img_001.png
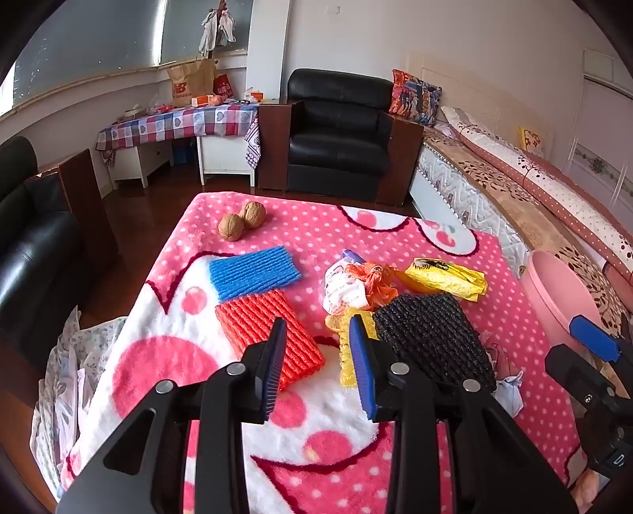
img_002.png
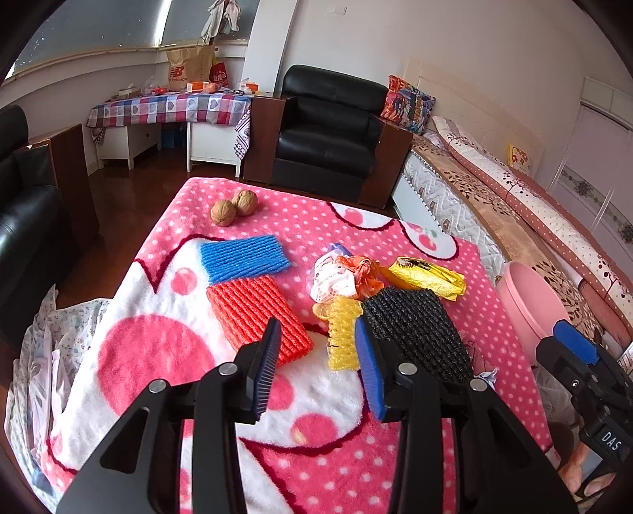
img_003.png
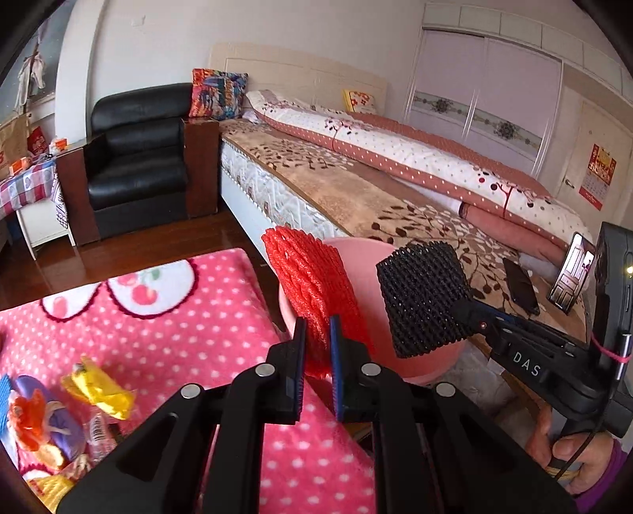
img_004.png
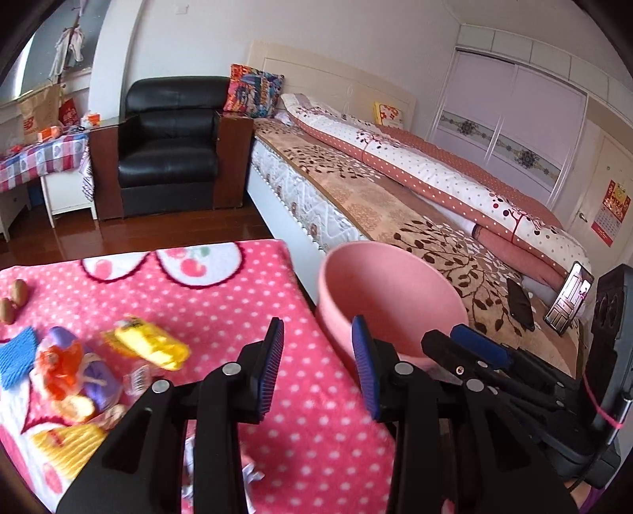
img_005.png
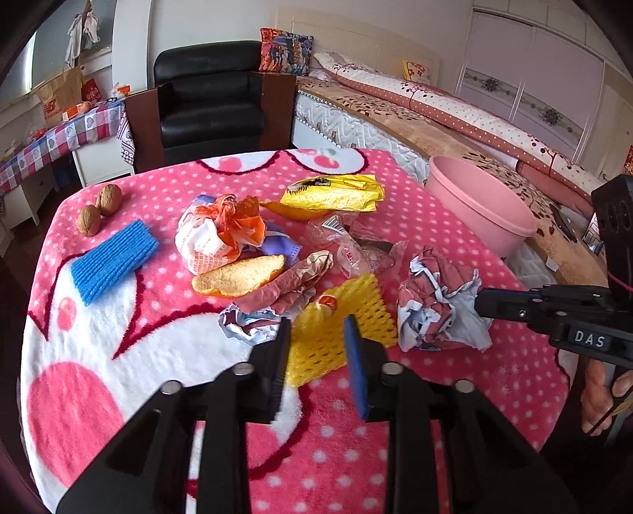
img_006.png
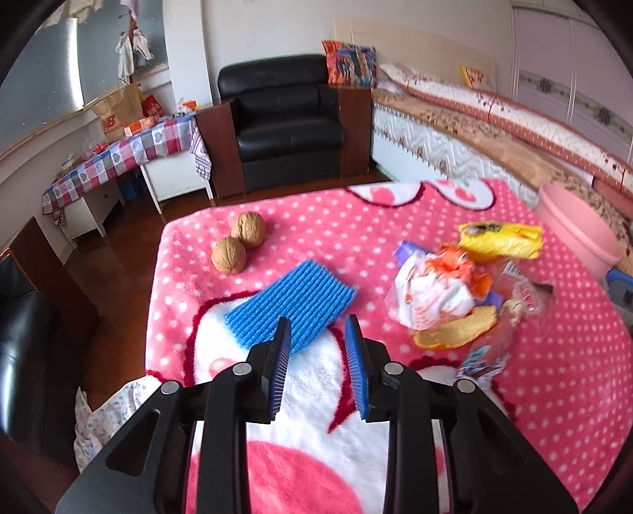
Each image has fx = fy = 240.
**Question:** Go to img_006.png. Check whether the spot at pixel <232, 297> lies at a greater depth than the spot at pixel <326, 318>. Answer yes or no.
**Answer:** Yes

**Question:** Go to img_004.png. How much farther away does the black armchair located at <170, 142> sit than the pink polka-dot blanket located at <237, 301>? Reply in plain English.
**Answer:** The black armchair located at <170, 142> is farther by 83.8 centimetres.

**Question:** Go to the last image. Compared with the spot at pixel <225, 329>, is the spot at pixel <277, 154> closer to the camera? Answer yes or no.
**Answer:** No

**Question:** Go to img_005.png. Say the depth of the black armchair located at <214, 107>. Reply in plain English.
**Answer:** 103.7 centimetres.

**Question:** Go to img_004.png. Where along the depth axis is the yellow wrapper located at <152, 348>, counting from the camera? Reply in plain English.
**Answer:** Close to 14.9 centimetres.

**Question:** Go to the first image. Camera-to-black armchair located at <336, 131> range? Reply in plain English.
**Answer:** 140.4 centimetres.

